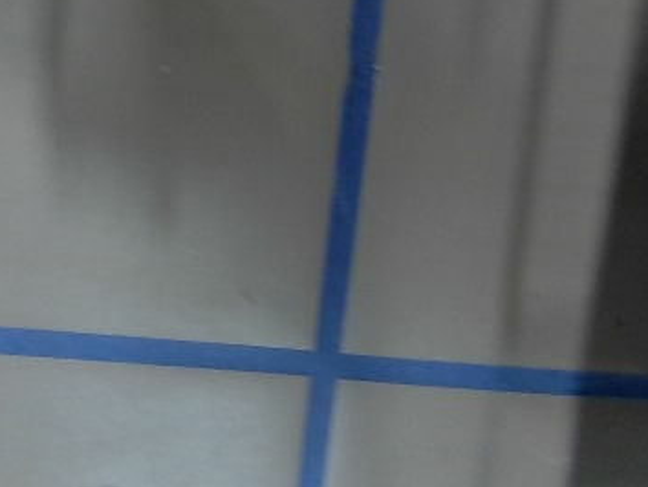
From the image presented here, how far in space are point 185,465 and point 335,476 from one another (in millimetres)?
59

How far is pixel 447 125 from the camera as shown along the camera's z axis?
1.001 ft

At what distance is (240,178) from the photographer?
0.302 meters

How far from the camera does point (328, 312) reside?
31.8 cm

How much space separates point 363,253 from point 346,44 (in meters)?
0.075

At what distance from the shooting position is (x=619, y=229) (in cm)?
32.7

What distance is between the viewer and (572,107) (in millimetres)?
310

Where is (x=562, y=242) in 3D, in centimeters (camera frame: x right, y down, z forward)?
(9.0, 0.0, 32.5)

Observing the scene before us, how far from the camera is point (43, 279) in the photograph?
303 millimetres

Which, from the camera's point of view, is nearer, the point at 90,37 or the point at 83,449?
the point at 90,37

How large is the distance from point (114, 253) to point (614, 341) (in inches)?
7.70

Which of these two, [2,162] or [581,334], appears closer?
[2,162]

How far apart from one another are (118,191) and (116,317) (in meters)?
0.047

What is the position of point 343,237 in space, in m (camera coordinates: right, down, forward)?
(0.007, -0.002, 0.311)

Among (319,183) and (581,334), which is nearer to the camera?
(319,183)

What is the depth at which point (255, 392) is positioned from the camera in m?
0.323

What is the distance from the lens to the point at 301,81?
29.6cm

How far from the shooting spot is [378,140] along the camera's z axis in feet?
0.996

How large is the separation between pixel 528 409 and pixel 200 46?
0.617 feet

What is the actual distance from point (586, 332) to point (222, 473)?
0.152m

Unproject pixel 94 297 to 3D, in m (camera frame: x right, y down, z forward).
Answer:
(-0.083, 0.019, 0.306)
